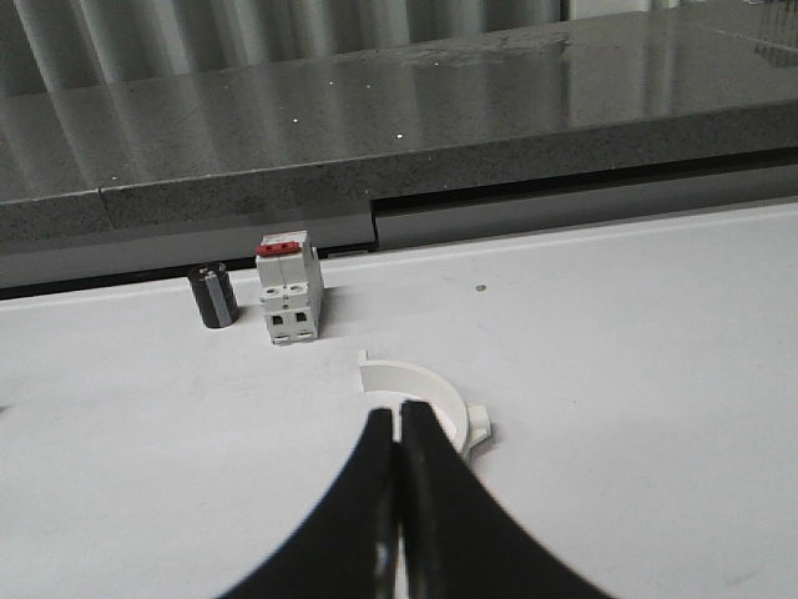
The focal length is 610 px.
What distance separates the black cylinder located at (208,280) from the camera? 47.2 centimeters.
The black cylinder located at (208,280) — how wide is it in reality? 2.8 centimeters.
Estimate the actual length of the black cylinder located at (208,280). 5.1 centimeters.
